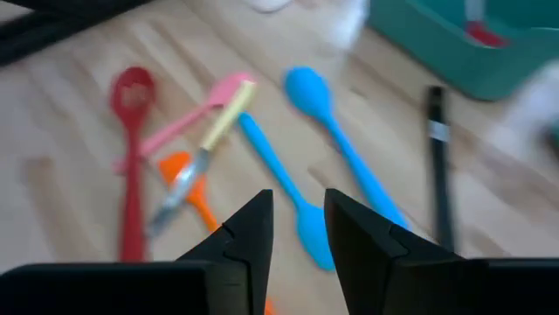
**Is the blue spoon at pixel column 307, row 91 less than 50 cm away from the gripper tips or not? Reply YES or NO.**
YES

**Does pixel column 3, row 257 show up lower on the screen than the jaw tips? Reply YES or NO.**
YES

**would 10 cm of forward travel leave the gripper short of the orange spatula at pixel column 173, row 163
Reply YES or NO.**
YES

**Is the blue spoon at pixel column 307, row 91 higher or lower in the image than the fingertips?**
Higher

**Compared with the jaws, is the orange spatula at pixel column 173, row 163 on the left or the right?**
Left

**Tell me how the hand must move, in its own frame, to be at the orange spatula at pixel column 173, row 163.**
13.2 cm left; 6.6 cm down; 21.0 cm forward

